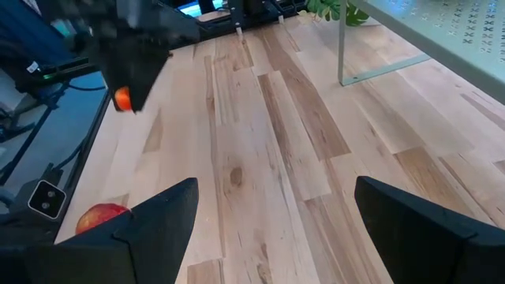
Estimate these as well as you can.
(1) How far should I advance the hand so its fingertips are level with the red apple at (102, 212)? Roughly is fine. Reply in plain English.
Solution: In the pointing direction, the distance still to close between the jaws and the red apple at (102, 212) is 5 in.
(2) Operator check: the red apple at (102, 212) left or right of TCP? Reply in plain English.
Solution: For alignment with the red apple at (102, 212), the direction of travel is left.
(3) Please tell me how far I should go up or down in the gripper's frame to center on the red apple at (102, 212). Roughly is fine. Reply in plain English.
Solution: In the gripper frame, the vertical correction needed to align with the red apple at (102, 212) is 4 in down.
